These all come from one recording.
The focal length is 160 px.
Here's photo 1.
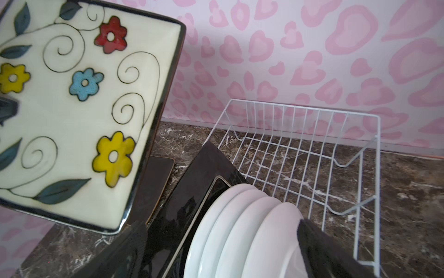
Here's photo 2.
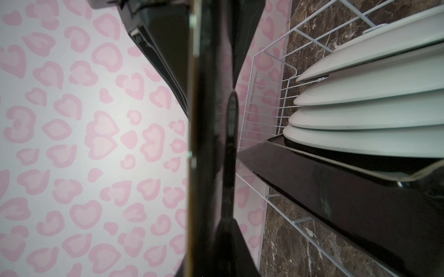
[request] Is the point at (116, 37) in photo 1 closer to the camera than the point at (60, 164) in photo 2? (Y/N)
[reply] Y
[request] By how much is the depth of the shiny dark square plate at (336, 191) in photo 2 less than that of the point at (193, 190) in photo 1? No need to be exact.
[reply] 11 centimeters
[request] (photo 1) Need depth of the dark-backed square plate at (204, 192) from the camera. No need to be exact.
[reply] About 22 centimeters
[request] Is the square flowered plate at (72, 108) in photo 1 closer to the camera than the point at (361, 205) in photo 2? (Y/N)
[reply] N
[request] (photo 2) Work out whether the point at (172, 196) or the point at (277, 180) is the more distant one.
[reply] The point at (172, 196)
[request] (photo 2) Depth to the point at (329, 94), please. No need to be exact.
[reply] About 14 centimeters
